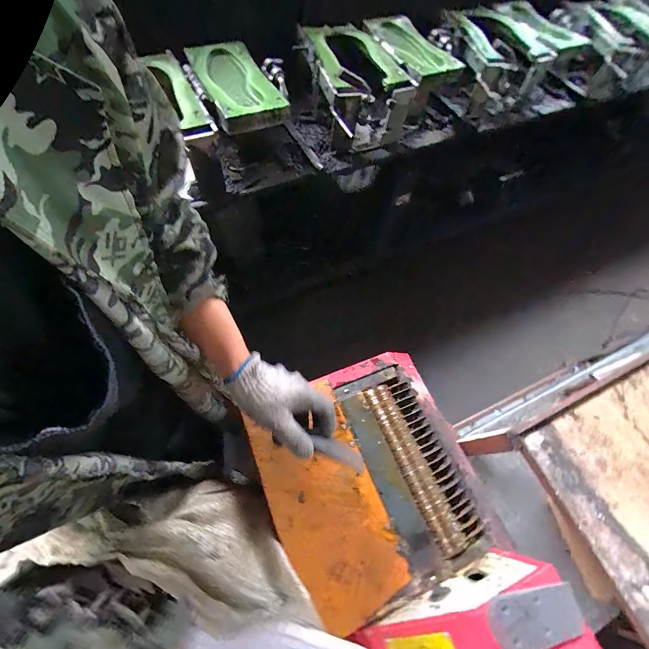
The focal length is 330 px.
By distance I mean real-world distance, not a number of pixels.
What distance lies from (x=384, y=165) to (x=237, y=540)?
1050 mm

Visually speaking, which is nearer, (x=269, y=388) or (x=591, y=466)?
(x=269, y=388)

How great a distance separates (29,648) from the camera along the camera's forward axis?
0.236 m

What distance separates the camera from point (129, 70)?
235 millimetres

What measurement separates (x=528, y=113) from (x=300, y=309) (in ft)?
4.118

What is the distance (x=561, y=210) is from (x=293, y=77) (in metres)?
1.223

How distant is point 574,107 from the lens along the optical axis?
1.151m

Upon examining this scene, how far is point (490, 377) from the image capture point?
178.1 cm

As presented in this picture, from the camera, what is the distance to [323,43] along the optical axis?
2.980ft

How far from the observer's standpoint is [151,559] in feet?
1.585

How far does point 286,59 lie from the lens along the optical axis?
1.148m

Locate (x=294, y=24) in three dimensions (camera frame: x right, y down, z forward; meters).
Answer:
(-0.095, -0.964, 1.046)

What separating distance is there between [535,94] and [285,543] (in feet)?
5.029

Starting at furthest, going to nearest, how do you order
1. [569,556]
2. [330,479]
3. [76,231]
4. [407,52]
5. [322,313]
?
1. [322,313]
2. [407,52]
3. [569,556]
4. [330,479]
5. [76,231]

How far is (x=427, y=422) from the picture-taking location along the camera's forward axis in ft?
2.192

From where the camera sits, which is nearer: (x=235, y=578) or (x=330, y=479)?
(x=235, y=578)

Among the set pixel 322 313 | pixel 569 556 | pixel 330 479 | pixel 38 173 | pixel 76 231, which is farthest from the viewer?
pixel 322 313

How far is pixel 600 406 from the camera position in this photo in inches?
26.05

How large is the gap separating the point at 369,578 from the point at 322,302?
1.336m

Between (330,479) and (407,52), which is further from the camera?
(407,52)

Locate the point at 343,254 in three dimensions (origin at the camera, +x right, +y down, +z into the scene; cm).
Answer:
(8.9, -32.8, 153.4)

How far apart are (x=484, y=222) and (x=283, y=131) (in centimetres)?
114.6

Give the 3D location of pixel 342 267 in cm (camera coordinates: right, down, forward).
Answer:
(9.0, -27.7, 158.9)
